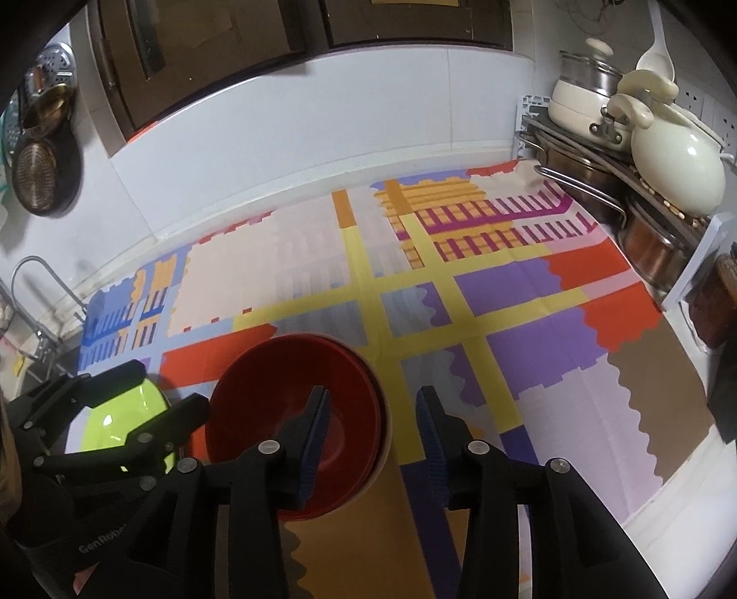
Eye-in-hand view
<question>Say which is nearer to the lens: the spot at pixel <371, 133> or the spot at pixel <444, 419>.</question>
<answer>The spot at pixel <444, 419></answer>
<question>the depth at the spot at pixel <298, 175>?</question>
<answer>Roughly 421 millimeters</answer>
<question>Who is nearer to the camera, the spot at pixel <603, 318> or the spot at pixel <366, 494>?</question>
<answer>The spot at pixel <366, 494></answer>
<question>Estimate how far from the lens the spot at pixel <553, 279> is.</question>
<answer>Roughly 294 millimeters</answer>
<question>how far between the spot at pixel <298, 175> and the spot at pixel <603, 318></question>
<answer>Roughly 489 millimeters</answer>
